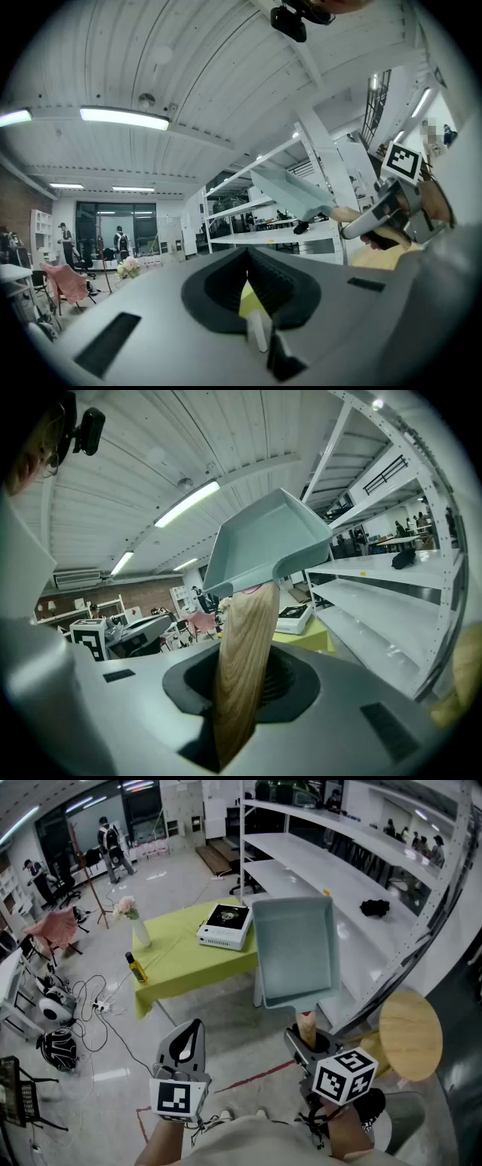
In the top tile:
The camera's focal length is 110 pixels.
Question: depth of the surface at (x=214, y=91)
Answer: 4.0 feet.

Question: Which of these two is further from the camera: the surface at (x=193, y=183), the surface at (x=164, y=191)?
Answer: The surface at (x=164, y=191).

Question: please estimate depth for the surface at (x=158, y=242)
Answer: 11.6 feet.

Question: Check whether the distance from the camera to the surface at (x=245, y=236) is below 9 feet. True or false?
Answer: True.

Question: The surface at (x=151, y=229) — depth?
Answer: 12.2 feet.

Question: Work out how far the surface at (x=151, y=210) is from the camera's viewpoint.
Answer: 13.1 feet.

